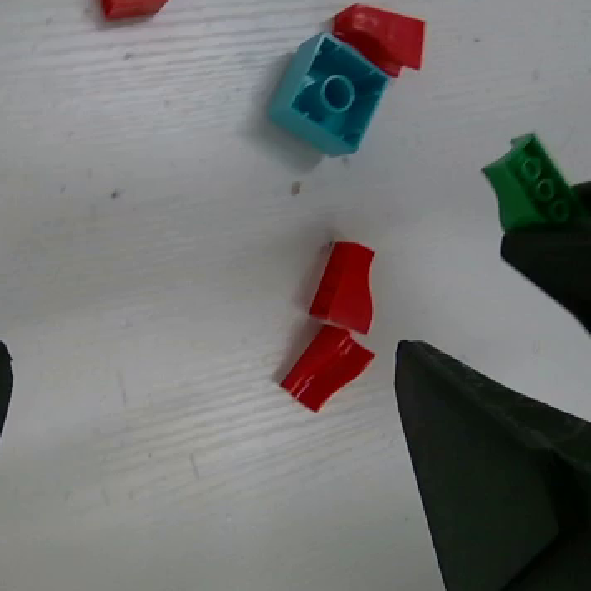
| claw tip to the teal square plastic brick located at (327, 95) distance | 13.2 centimeters |
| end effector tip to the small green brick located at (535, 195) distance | 11.3 centimeters |
